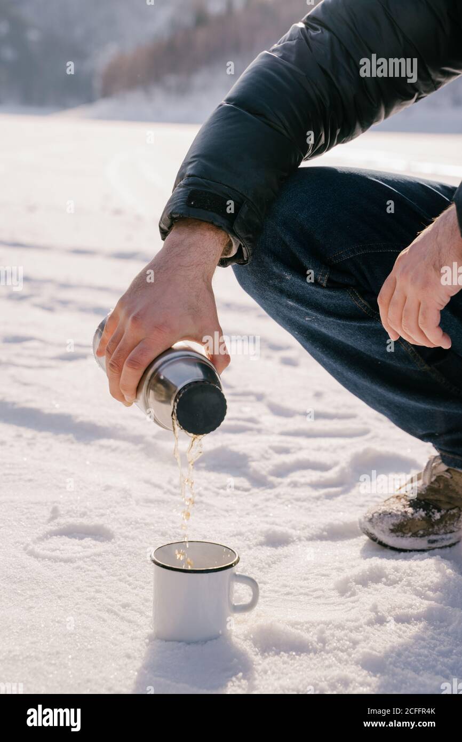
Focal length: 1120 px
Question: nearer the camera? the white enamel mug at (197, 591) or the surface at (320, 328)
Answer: the white enamel mug at (197, 591)

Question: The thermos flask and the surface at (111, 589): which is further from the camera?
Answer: the surface at (111, 589)

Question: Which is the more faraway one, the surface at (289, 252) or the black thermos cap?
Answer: the surface at (289, 252)

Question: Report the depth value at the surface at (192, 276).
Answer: about 110.5 cm

